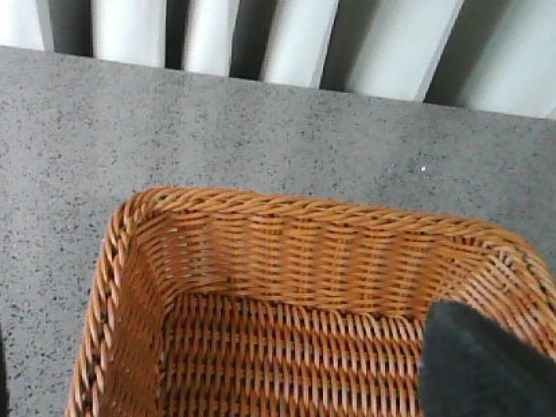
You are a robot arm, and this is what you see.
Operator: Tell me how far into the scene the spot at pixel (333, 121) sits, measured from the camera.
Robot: Approx. 54.2 centimetres
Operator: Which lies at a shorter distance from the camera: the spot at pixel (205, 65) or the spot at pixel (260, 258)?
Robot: The spot at pixel (260, 258)
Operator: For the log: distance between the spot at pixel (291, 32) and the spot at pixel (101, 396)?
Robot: Approx. 34.4 centimetres
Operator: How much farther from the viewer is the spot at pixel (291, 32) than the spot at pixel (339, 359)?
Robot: Approx. 15.9 centimetres
